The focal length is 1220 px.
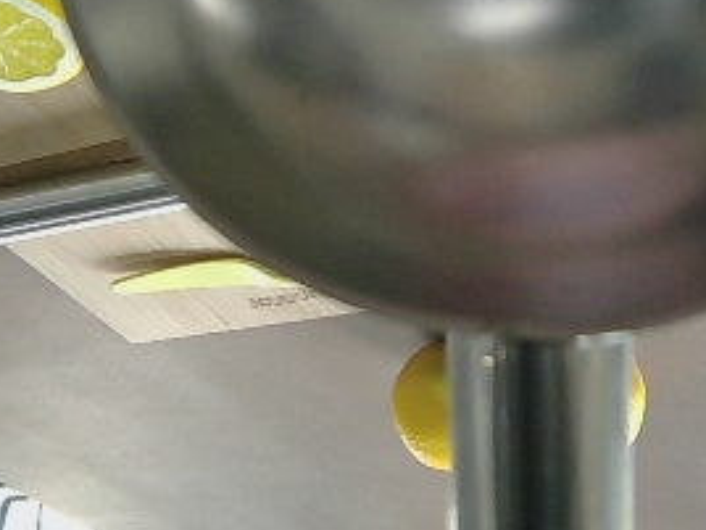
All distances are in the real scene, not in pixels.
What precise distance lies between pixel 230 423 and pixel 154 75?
0.683 metres

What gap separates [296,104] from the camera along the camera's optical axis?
10.8 centimetres

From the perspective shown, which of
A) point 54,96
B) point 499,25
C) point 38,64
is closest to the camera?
point 499,25

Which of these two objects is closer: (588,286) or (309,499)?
(588,286)

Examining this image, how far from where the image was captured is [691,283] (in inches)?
4.30

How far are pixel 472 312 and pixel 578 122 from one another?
0.020m

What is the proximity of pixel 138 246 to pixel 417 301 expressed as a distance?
0.462m

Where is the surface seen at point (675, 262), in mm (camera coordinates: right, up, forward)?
(29, 0, 107)

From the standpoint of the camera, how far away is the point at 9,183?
51.8 centimetres

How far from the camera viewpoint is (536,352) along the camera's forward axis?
108mm

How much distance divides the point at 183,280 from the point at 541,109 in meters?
0.485

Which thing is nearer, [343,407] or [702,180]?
[702,180]

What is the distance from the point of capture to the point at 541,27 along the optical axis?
99mm

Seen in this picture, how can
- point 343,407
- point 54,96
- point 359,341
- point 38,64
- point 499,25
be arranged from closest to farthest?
point 499,25 < point 38,64 < point 54,96 < point 359,341 < point 343,407

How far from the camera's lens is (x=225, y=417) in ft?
2.551

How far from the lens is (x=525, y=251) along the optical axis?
4.19 inches

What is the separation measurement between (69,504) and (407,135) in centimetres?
89.8

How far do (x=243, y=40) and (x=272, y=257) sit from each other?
24 millimetres

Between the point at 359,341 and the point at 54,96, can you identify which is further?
the point at 359,341

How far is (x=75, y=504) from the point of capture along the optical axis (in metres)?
0.954

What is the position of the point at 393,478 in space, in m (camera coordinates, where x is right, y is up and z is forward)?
(0.028, -0.143, 0.845)

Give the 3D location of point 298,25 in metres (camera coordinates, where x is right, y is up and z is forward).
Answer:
(-0.005, 0.021, 0.104)

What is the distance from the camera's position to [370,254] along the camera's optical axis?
11.2 centimetres
